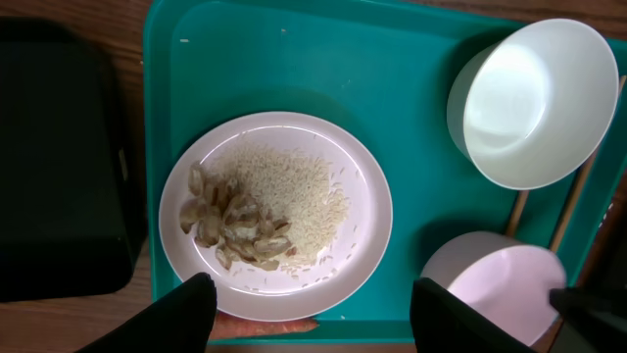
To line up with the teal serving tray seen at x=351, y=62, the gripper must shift right.
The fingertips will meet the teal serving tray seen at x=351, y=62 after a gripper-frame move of 2.8 centimetres to the right, 4.4 centimetres up and 18.4 centimetres forward.
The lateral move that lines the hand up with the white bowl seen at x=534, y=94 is 18.4 centimetres to the right.
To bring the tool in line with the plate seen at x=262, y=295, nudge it left.
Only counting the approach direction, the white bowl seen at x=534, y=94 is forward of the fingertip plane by 19.7 centimetres.
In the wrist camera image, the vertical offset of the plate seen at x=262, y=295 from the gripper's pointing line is 15.4 centimetres down.
